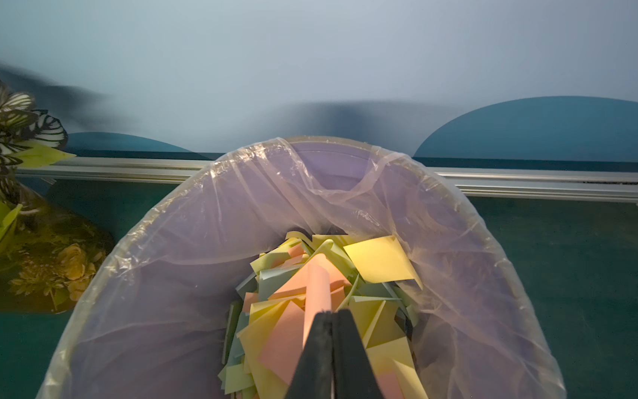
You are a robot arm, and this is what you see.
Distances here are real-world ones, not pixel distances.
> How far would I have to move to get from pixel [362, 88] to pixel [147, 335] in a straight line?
30.1 centimeters
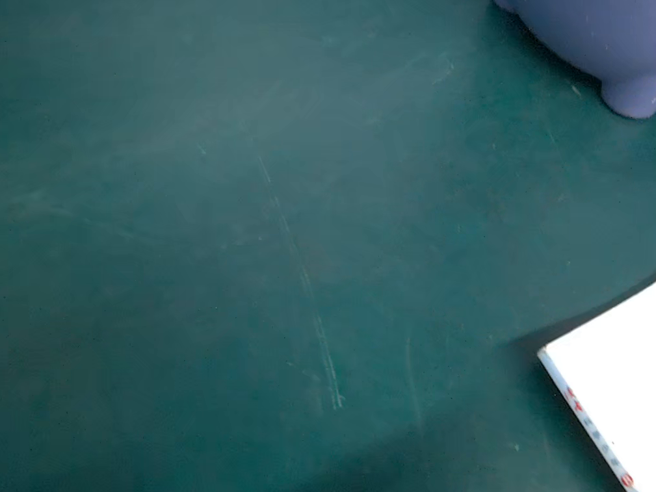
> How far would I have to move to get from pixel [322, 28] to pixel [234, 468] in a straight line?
21.0 centimeters
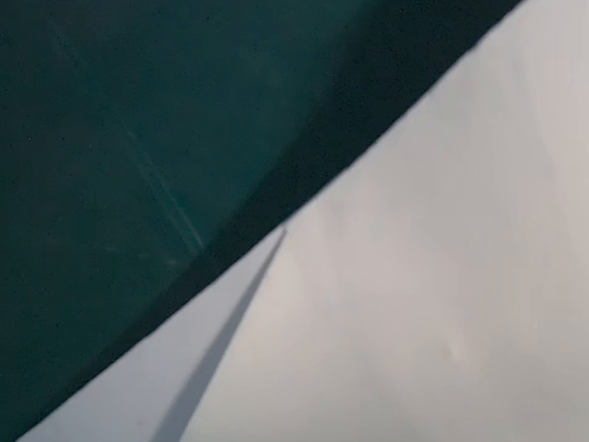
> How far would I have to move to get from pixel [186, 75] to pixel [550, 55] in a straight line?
6.3 centimeters
